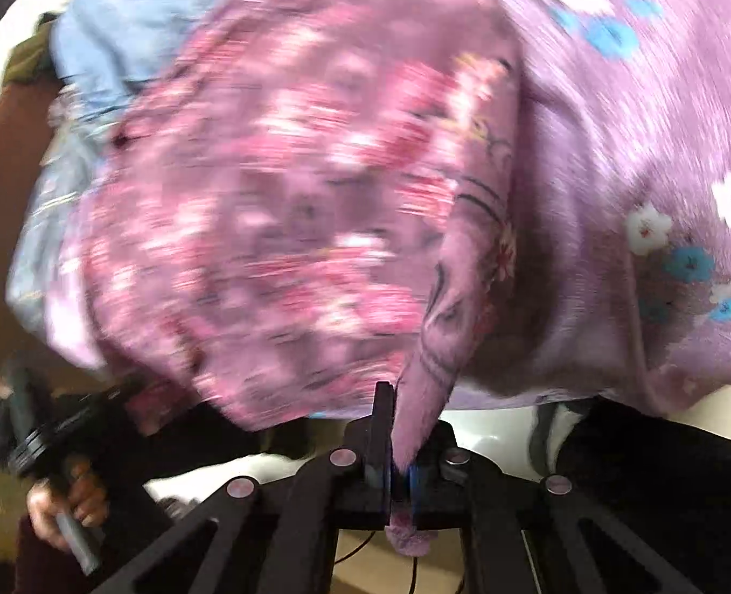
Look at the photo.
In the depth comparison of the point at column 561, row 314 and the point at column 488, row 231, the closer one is the point at column 488, row 231.
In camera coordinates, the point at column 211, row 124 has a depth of 19.4 cm.
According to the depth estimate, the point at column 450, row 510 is 6.4 cm from the camera.
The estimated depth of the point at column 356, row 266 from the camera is 14.7 cm.
